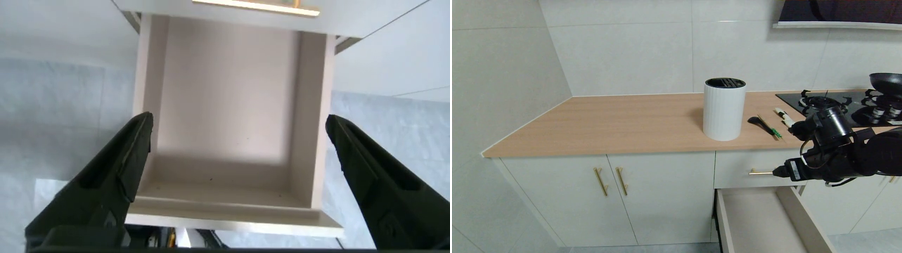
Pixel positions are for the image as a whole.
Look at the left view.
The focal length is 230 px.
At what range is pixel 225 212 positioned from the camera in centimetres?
41.0

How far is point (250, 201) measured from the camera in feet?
1.438

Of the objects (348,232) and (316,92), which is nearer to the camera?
(316,92)

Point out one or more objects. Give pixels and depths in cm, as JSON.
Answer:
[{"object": "bare drawer", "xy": [232, 105], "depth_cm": 54.3}]

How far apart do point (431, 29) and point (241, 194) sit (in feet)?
1.402

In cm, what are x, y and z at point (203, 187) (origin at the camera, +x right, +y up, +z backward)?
(-4.7, -13.7, -51.5)

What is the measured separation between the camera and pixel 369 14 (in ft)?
1.066

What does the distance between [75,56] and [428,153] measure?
138.0cm

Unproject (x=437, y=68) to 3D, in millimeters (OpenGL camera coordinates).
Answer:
(505, 137, -539)

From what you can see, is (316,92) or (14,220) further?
(14,220)

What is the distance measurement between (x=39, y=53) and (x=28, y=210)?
0.670 meters

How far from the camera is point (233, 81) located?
0.538 metres

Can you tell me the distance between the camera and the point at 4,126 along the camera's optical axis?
878mm

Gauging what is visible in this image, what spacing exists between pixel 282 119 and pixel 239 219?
0.263 metres

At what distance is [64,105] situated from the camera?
2.910 feet

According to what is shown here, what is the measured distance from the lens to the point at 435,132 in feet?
3.145

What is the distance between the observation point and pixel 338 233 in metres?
0.384

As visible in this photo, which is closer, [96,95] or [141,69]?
[141,69]
